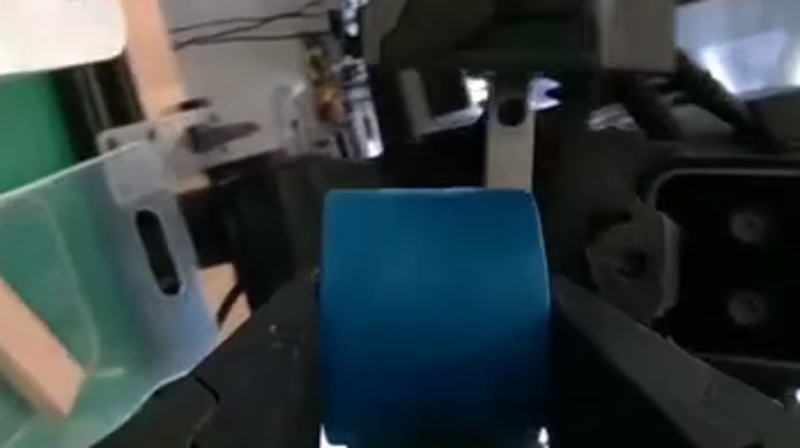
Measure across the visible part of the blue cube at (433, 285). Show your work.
Real size ≈ 3.2 cm
Edge pixels: (430, 190), (439, 431)
Size in the image = √((439 - 430)² + (431 - 190)²) = 241 px
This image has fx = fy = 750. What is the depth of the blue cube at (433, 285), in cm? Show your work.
Distance from the camera = focal length · real size / size in the image = 750 · 3.2 / 241 = 10.0 cm
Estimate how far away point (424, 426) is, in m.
0.097
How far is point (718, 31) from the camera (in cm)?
83.5
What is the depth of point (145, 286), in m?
0.460
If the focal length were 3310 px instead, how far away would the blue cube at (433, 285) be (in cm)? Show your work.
Distance from the camera = focal length · real size / size in the image = 3310 · 3.2 / 241 = 44.0 cm
